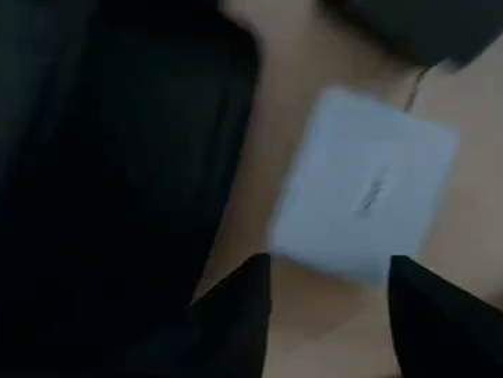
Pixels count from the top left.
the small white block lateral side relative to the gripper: right
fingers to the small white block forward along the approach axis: 3.7 cm
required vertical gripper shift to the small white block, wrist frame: 0.9 cm up
